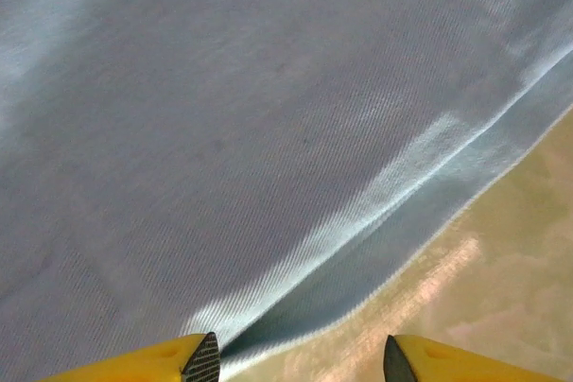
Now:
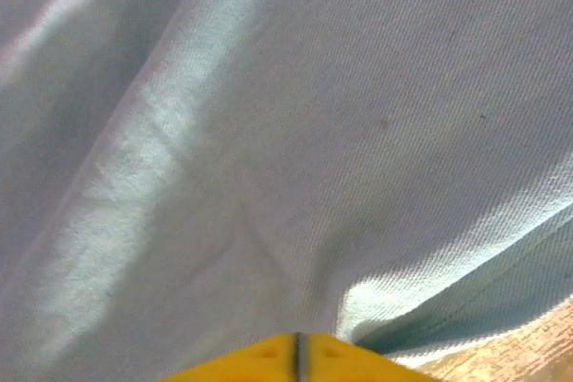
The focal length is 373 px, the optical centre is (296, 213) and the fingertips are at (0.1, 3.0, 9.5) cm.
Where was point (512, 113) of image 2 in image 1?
[330, 140]
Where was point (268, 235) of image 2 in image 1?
[97, 252]
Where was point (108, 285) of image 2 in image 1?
out of view
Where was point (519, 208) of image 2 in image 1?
[336, 227]
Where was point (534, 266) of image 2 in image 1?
[347, 274]
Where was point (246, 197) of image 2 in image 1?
[71, 210]
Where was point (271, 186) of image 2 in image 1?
[102, 200]
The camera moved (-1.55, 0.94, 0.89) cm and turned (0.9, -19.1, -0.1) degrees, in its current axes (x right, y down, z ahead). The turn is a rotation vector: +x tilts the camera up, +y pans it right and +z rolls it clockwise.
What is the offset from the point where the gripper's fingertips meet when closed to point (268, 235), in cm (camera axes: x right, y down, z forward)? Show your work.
Same point in image 1: (97, 252)
Lens distortion: small
Without the rotation = (97, 252) rotated by (-0.9, 19.1, 0.1) degrees = (237, 253)
Parallax in x = 237 - 268 = -31 px
Pixels from centre = 237 - 296 = -59 px
Depth = (focal length * move right - pixels from centre * move ahead) / parallax = (373 * (-1.55) - (-59) * 0.89) / (-31) = (-578.15 - (-52.51)) / (-31) = -525.64 / (-31) = 17.0 cm
Right of the camera = (x - centre x) * depth / focal length = (268 - 296) * 17.0 / 373 = -1.3 cm
Down from the camera = (y - centre y) * depth / focal length = (235 - 213) * 17.0 / 373 = 1.0 cm
From the fingertips = (right, down, depth) - fingertips = (-1.3, 1.0, 17.0) - (0.1, 3.0, 9.5) = (-1.4, -2.0, 7.5) cm
Between the fingers? no
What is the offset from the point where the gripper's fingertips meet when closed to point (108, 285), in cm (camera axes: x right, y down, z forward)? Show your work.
Same point in image 1: out of view, so can't triangulate
Estimated depth: about 18.6 cm
Right of the camera = (x - centre x) * depth / focal length = (108 - 296) * 18.6 / 373 = -9.4 cm
Down from the camera = (y - centre y) * depth / focal length = (285 - 213) * 18.6 / 373 = 3.6 cm
From the fingertips = (right, down, depth) - fingertips = (-9.4, 3.6, 18.6) - (0.1, 3.0, 9.5) = (-9.5, 0.6, 9.1) cm
Between the fingers? no
